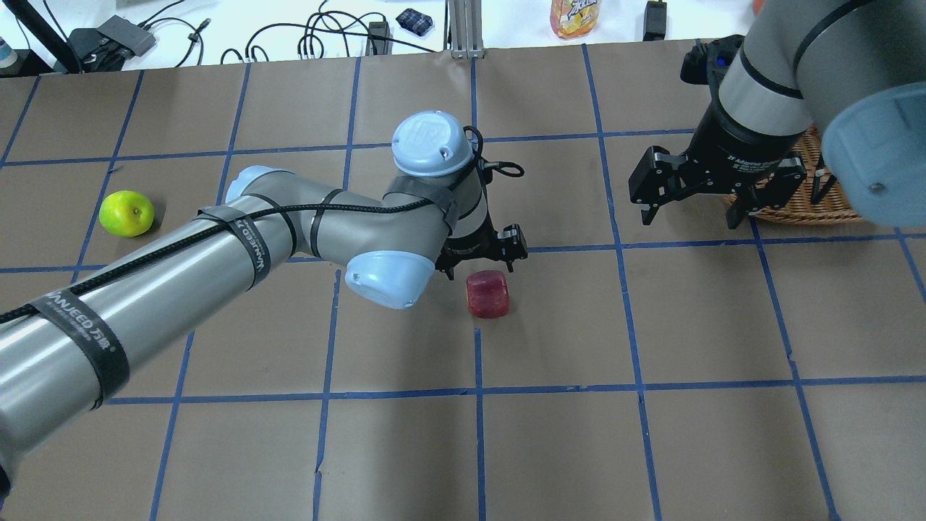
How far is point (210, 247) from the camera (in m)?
0.40
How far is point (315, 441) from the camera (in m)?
0.77
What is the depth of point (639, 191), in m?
0.50
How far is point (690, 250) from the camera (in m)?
0.86
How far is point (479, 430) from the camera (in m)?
0.76
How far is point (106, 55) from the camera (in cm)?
122.6
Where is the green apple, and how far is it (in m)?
(126, 214), 0.874 m
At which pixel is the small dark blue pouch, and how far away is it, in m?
(419, 23), 1.202 m
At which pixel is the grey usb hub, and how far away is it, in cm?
(132, 36), 122.6 cm
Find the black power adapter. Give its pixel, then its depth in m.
(655, 13), 1.174 m
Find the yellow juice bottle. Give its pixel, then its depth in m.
(569, 19), 1.139 m
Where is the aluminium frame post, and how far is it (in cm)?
(464, 17), 97.2 cm
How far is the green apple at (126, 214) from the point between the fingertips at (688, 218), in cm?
89.1
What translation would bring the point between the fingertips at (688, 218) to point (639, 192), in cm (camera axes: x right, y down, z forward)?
-7.3, -2.1, -5.3
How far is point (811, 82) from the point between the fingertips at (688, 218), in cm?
27.5
